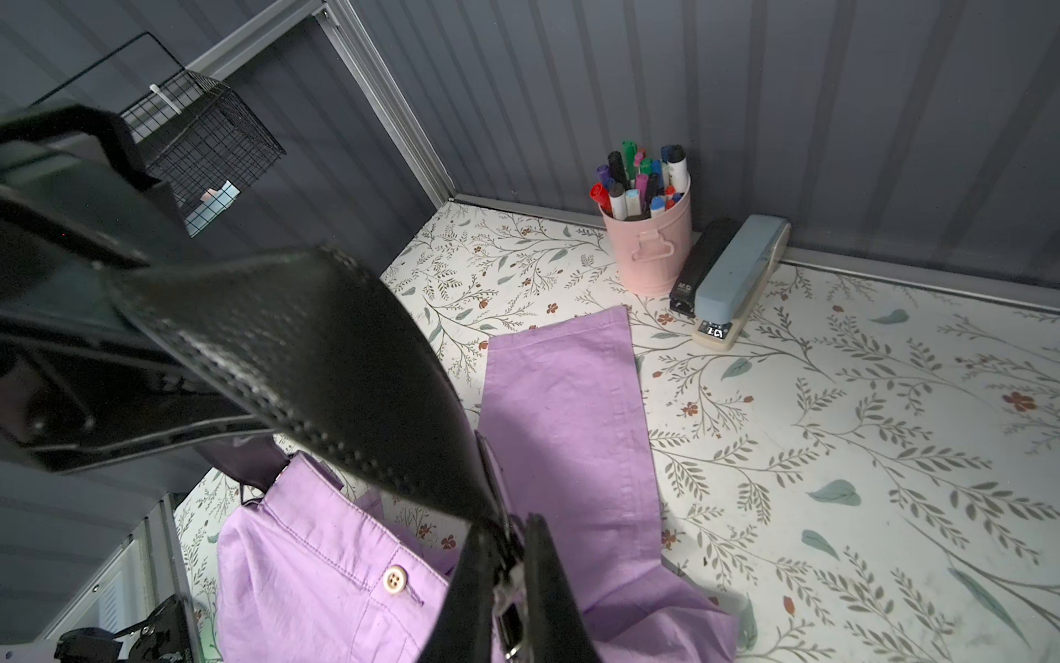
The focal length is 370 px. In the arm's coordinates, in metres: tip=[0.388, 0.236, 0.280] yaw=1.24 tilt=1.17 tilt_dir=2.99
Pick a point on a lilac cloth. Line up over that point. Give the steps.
Lilac cloth: pixel (307, 551)
Where the gripper would land: (516, 537)
Error right in the image ≈ -0.229 m
Error up in the image ≈ 0.030 m (measured parallel to the ground, though from here the point appears below the landing spot)
Image right, in the arm's axes = (cos(yaw), sin(yaw)) = (cos(1.24), sin(1.24)) = (0.325, 0.946)
Image up, in the arm's axes = (-sin(yaw), cos(yaw)) = (-0.946, 0.325)
Move = error right × image right + error up × image up = -0.229 × (0.325, 0.946) + 0.030 × (-0.946, 0.325) = (-0.103, -0.207) m
Target = tip + move = (0.388, 0.236) + (-0.103, -0.207) = (0.285, 0.029) m
Distance to move = √((-0.103)² + (-0.207)²) = 0.231 m
Lined up to begin with (within 0.02 m)? 0.231 ≥ 0.02, so no
